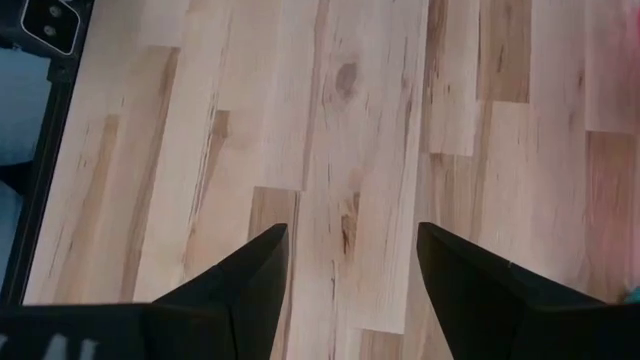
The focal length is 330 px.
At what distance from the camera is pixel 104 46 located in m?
0.300

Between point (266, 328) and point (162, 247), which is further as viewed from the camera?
point (162, 247)

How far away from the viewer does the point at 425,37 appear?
0.282 m

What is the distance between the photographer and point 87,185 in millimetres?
280

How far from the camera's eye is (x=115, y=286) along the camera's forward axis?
264 millimetres

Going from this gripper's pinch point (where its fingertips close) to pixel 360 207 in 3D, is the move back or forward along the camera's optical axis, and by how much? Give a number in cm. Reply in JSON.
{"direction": "forward", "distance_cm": 15.4}

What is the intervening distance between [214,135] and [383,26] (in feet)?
0.580

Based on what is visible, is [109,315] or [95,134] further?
[95,134]

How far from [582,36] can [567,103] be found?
0.205ft

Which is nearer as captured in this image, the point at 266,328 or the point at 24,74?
the point at 266,328

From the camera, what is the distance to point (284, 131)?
277mm

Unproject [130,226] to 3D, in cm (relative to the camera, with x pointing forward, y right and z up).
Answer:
(27.2, -16.0, -3.8)

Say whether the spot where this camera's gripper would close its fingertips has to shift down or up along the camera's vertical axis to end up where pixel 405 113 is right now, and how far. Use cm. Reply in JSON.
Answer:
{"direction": "up", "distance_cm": 7.5}

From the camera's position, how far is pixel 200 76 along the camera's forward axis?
290 millimetres

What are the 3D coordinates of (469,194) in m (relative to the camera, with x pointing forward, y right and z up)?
(0.260, 0.119, -0.011)

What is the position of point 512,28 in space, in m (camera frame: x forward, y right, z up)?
(0.279, 0.166, 0.132)

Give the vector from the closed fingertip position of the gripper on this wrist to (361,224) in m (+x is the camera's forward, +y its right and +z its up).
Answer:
(0.152, 0.022, -0.016)

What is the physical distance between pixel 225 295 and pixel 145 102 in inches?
11.13

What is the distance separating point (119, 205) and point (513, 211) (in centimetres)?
32.5

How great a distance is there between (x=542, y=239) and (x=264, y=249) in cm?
25.3

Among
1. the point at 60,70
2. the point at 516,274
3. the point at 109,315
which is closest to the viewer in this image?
the point at 109,315

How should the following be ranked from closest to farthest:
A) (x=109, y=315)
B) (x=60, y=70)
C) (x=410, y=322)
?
(x=109, y=315), (x=410, y=322), (x=60, y=70)

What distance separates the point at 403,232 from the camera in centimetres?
25.8

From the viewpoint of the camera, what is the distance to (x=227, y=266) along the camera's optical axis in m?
0.074

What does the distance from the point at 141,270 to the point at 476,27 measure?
0.352m

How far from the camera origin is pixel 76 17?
11.52 inches

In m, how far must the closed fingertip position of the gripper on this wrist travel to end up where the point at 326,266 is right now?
0.156
